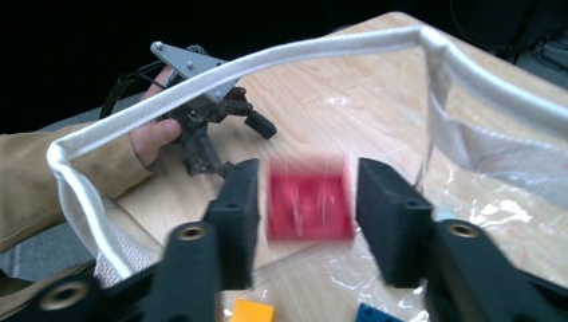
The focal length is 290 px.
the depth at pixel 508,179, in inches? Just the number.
5.8
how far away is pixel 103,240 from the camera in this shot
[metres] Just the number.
0.071
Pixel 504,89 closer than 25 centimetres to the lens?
Yes.
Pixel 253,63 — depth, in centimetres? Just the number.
17.9
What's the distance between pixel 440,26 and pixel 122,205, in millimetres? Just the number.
1642
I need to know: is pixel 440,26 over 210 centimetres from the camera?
No.
